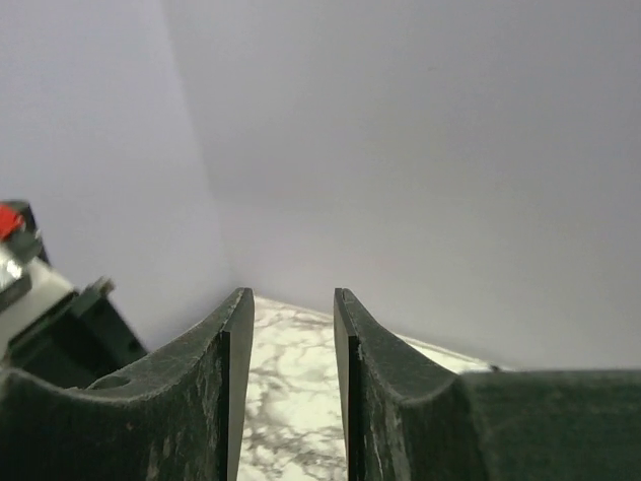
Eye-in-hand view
How far does the camera sit from the surface at 464,45, in cm? Roughly is fine.
59 cm

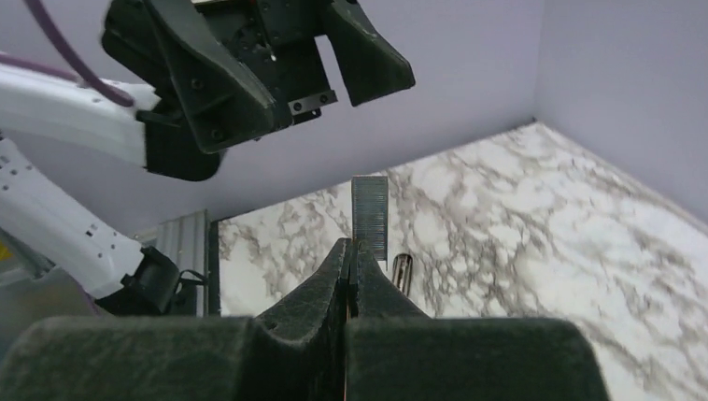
How far does the camera sit from the surface at 46,212, in cm? Roughly is fine.
42 cm

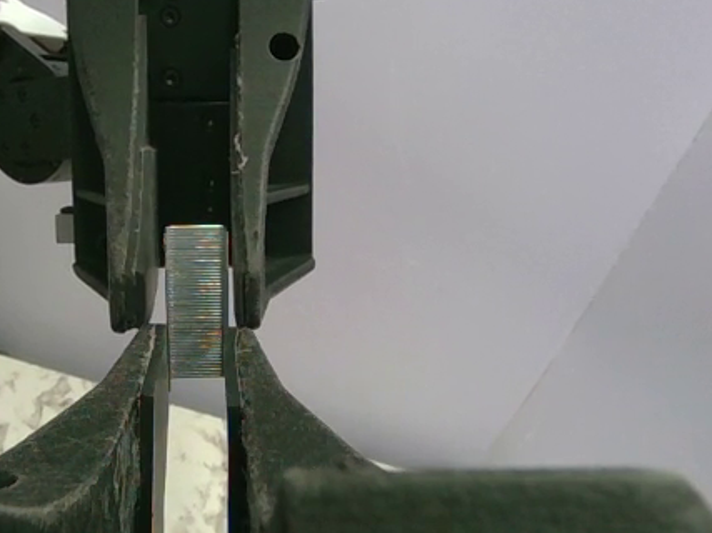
How far does the camera sit from the surface at 449,195, in cm? Roughly is fine.
85 cm

